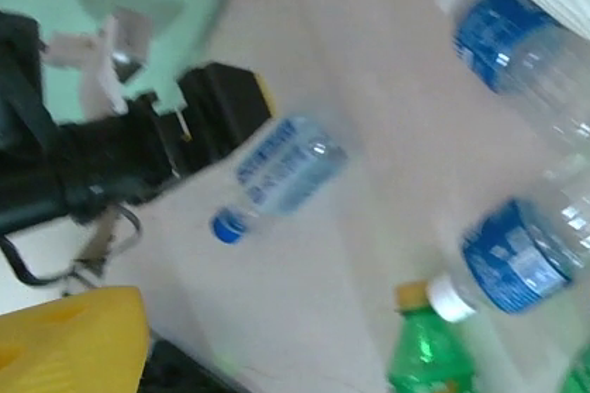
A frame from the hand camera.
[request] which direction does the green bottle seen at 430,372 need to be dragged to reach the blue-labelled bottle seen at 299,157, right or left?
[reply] Left.
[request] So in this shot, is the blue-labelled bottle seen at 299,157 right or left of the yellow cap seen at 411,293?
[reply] Left.
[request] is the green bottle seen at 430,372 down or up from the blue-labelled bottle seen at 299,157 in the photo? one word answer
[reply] Down.
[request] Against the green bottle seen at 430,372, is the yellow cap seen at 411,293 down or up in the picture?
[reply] Up.
